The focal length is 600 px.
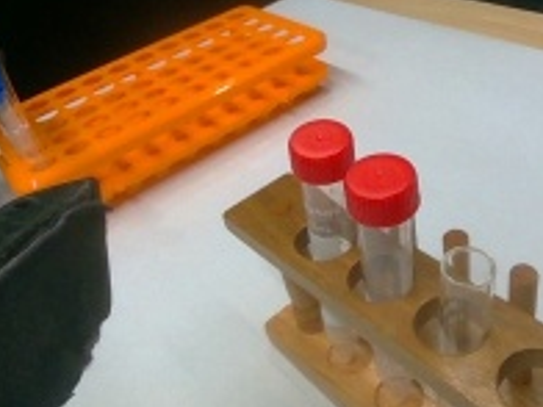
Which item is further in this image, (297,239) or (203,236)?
(203,236)

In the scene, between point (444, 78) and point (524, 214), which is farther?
point (444, 78)

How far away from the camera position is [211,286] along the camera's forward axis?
13.38 inches

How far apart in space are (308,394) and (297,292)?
0.049m

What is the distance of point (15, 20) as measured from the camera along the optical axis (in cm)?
98.9

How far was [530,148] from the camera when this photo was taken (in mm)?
363

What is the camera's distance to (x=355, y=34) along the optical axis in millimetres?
550

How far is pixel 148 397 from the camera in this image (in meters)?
0.293

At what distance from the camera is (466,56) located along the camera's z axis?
1.539 ft

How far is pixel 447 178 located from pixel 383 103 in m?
0.105

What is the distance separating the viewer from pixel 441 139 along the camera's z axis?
0.392 meters

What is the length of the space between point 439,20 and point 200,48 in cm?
24.7

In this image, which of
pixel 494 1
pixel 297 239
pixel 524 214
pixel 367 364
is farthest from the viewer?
pixel 494 1

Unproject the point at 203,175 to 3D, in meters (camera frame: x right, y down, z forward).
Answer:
(-0.046, -0.020, 0.427)

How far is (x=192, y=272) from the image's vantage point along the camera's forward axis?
0.353 metres

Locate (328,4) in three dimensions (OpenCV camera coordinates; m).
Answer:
(0.060, -0.211, 0.622)

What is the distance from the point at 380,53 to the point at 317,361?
322 millimetres
